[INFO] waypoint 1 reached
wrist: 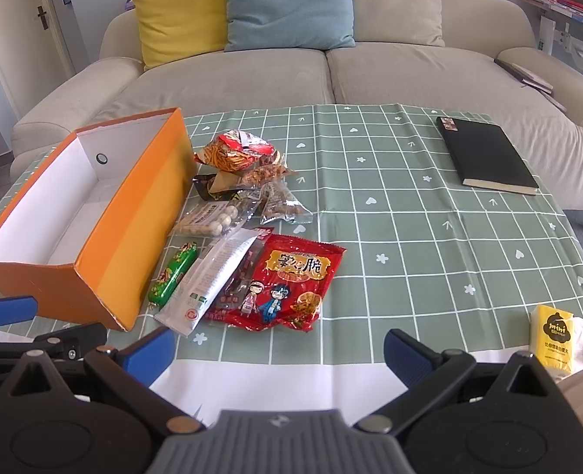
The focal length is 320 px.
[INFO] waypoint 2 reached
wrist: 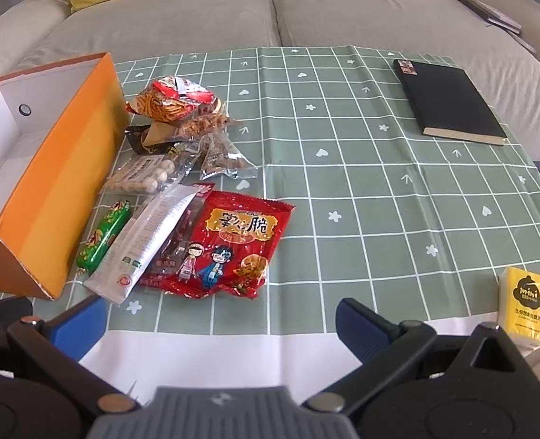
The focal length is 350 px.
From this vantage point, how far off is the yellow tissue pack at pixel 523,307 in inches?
approx. 10.3 inches
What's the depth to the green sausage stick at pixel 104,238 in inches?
approx. 12.8 inches
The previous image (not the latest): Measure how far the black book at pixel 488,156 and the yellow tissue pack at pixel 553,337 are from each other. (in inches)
approx. 13.0 inches
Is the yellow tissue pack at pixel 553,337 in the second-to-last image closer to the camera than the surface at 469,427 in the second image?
no
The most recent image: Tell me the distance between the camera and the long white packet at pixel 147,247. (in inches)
approx. 12.1 inches
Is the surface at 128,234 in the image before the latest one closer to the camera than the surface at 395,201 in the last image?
yes
